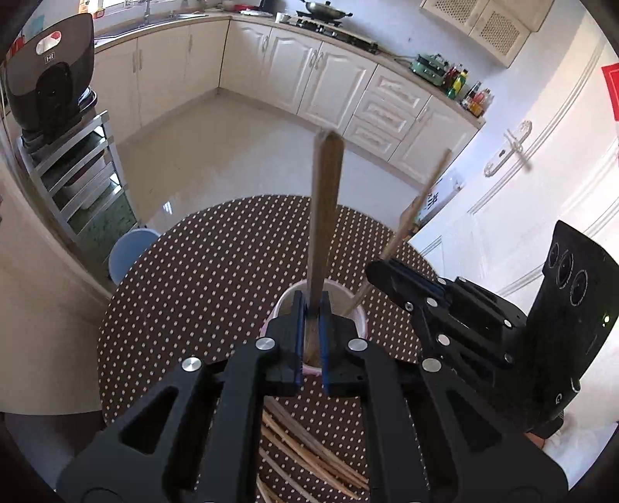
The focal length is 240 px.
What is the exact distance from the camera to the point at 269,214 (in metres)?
0.348

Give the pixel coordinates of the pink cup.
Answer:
[360, 317]

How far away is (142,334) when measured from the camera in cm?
20.5

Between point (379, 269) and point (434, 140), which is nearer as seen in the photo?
point (379, 269)

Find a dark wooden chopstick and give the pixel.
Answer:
(325,216)

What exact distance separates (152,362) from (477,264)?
0.708 metres

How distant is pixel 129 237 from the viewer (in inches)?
26.35

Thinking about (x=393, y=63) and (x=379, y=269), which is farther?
(x=393, y=63)

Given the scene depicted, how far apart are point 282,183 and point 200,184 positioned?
1.510 ft

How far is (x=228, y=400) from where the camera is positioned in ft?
0.174

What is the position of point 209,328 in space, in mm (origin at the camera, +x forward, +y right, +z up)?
(240, -115, -101)

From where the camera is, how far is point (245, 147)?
4.577 feet

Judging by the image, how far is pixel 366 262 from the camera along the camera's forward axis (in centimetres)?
35.6

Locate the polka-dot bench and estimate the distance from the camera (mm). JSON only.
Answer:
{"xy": [201, 278], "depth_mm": 267}

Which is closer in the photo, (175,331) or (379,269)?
(379,269)

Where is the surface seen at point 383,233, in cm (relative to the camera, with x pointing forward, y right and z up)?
(40.1, 12.5, 1.1)

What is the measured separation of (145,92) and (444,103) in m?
1.871

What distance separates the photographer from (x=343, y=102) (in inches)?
57.33

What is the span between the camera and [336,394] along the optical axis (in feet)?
0.220

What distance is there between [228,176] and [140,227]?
572 mm
